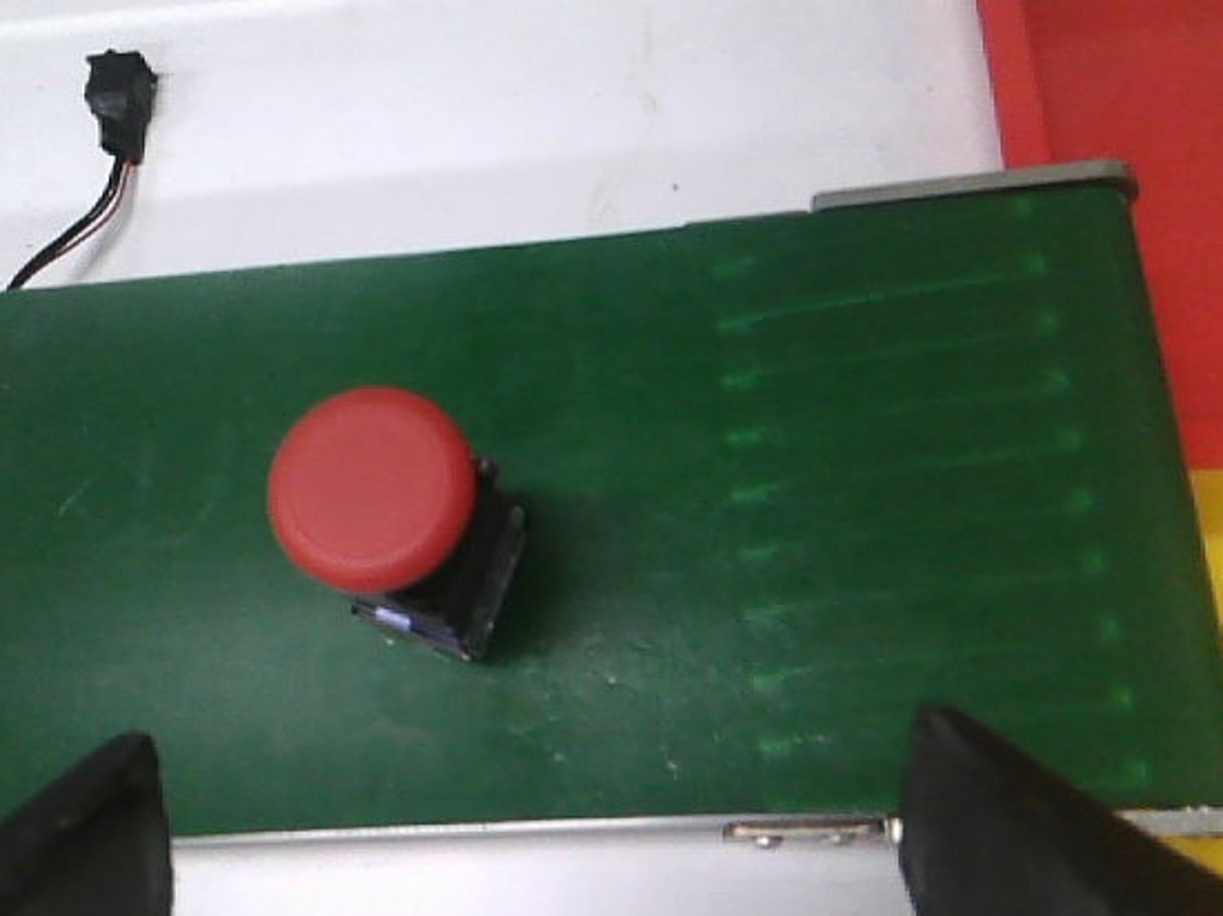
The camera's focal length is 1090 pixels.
> Give your best guess for how wide the red button at column 376, row 468 is. Use inches.
1.5 in.
> Guess how far the red button at column 376, row 468 is from the lens. Use inches.
7.8 in.
